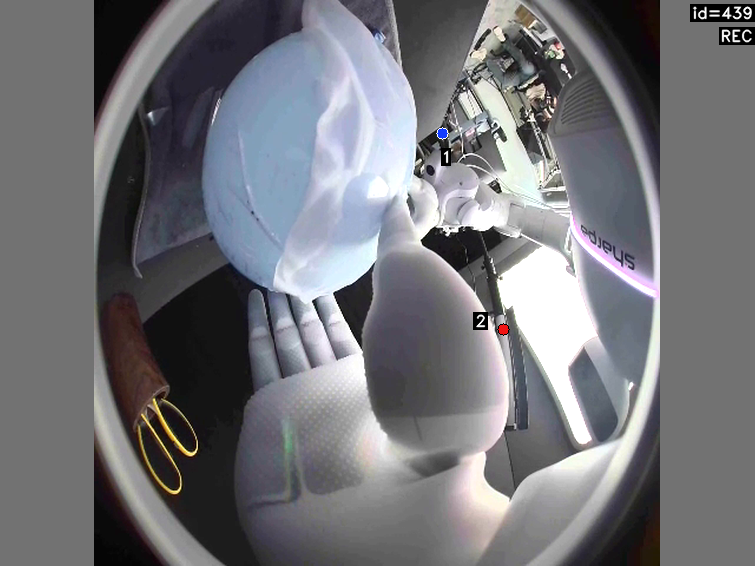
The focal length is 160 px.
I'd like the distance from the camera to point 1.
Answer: About 22.2 inches.
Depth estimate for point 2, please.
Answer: About 18.9 inches.
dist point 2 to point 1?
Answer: About 28.4 inches.
